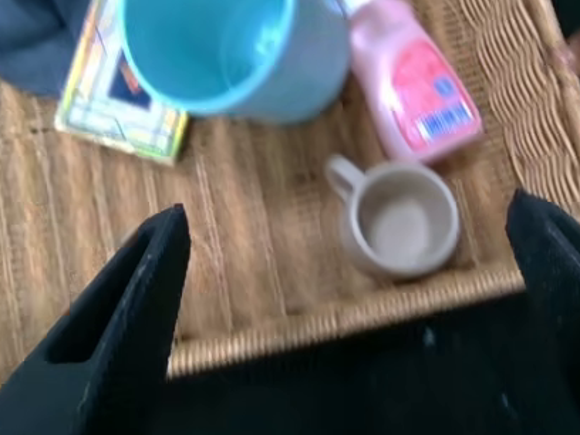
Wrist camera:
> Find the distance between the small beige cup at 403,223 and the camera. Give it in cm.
23.6 cm
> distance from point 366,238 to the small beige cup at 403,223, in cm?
2.1 cm
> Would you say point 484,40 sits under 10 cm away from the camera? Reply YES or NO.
NO
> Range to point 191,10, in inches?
8.2 in
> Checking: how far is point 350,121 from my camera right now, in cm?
27.2 cm
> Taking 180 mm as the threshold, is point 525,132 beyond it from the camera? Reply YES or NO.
YES
